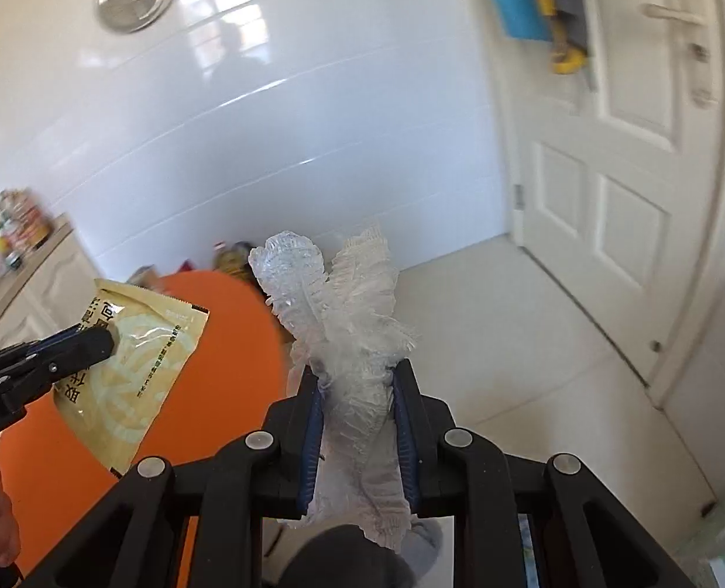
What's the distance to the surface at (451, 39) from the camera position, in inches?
40.4 in
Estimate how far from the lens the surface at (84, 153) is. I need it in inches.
38.4 in
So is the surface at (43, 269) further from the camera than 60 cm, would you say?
Yes
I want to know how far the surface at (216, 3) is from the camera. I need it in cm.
81.2 cm
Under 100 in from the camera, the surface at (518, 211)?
Yes
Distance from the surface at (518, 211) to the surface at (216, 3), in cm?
140.6 cm
